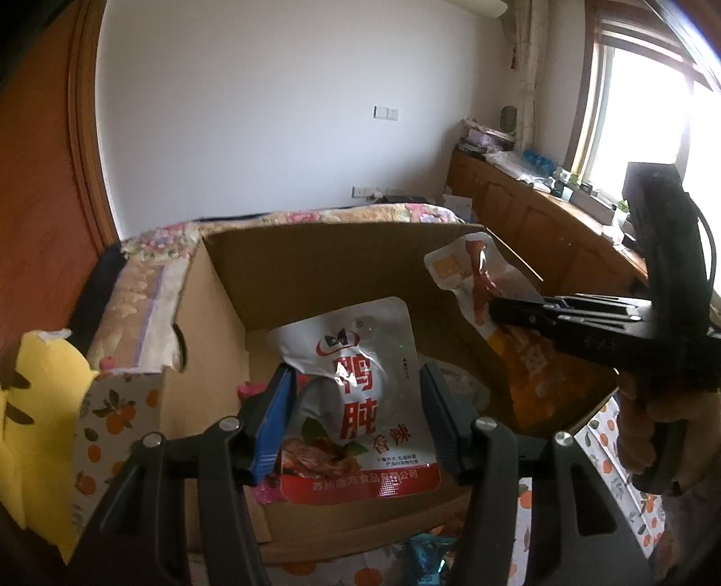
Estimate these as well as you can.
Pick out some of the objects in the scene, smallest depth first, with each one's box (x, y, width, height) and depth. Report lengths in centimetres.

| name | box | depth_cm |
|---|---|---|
| clear plastic packet | [268, 298, 172, 206] | 10.5 |
| clear plastic packet | [424, 232, 169, 196] | 15.2 |
| cardboard box | [159, 223, 455, 341] | 25.4 |
| wooden cabinet | [447, 151, 199, 144] | 113.1 |

